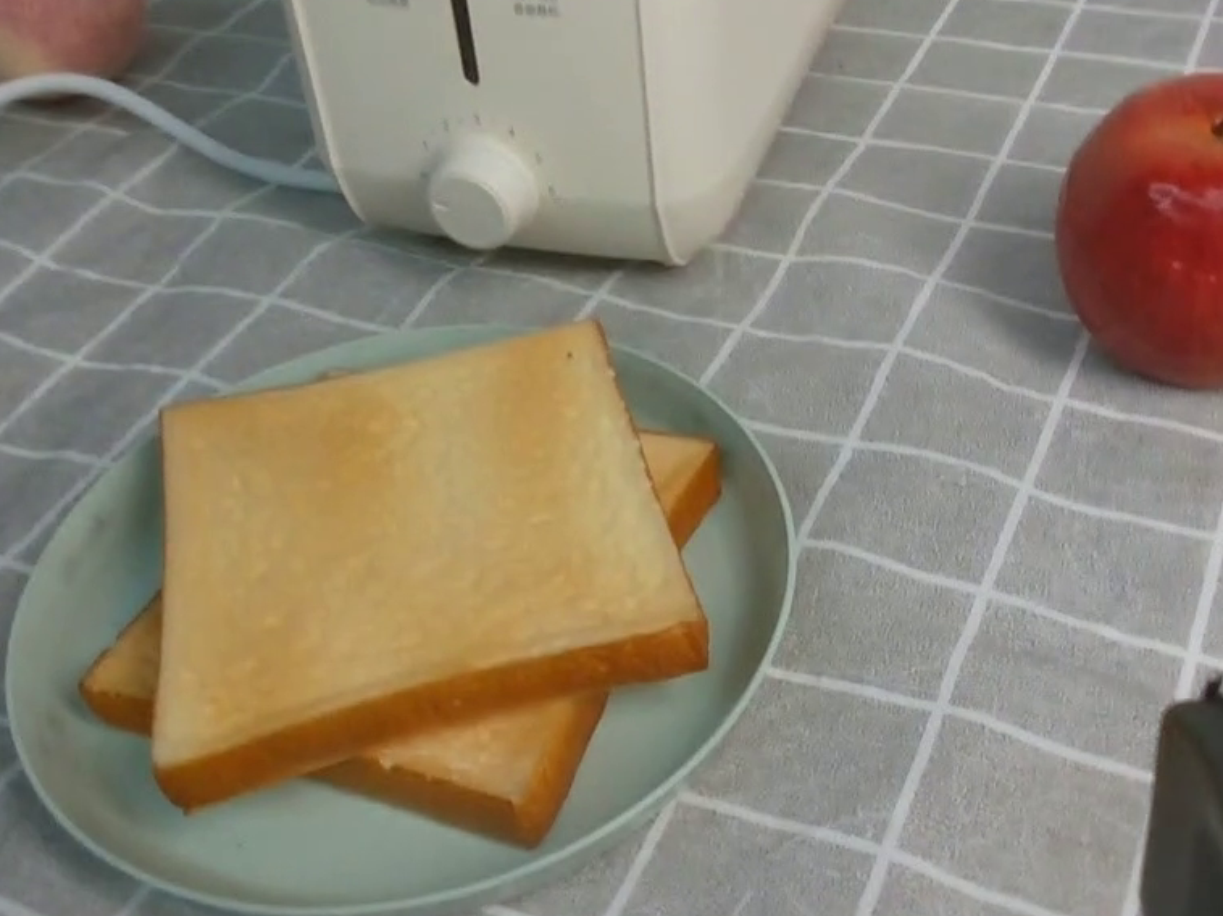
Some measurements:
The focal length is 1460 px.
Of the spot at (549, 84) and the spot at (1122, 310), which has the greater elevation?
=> spot at (549, 84)
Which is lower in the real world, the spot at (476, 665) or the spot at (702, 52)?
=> spot at (476, 665)
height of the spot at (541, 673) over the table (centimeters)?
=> 3.2
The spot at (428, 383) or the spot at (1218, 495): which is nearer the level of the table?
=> spot at (1218, 495)
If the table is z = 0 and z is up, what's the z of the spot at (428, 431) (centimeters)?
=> 3.8
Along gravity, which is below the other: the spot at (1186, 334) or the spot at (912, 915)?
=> spot at (912, 915)
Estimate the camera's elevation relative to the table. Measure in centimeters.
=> 27.0
